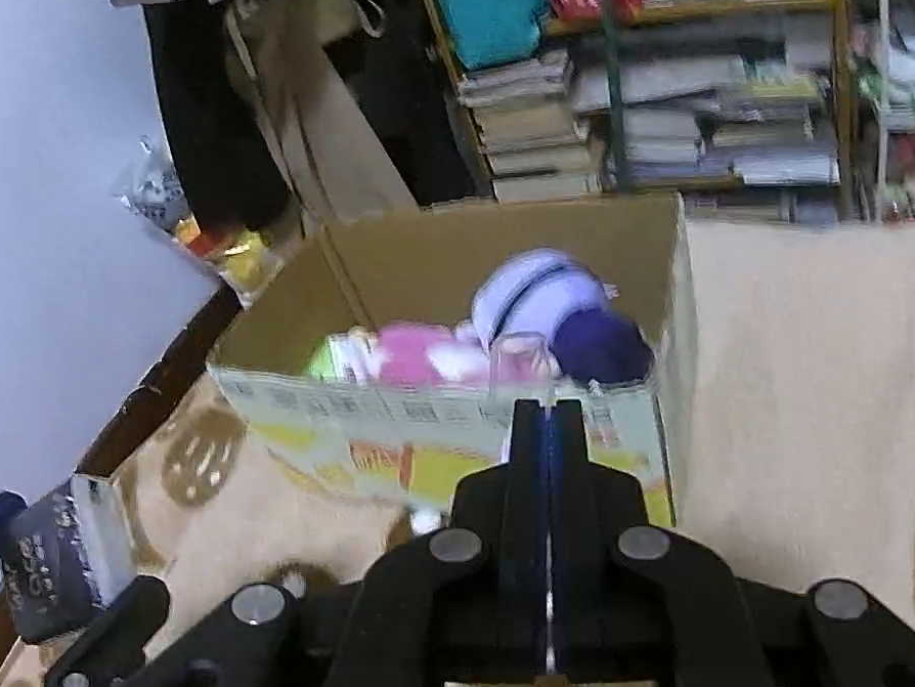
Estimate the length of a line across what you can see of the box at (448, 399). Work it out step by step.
Actual size ≈ 17.7 cm
Opposite edges: (440, 507), (463, 202)
Size in pixels = √((463 - 440)² + (507 - 202)²) = 306 px
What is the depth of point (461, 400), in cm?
25.4
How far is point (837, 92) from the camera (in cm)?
97.4
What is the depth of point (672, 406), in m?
0.263
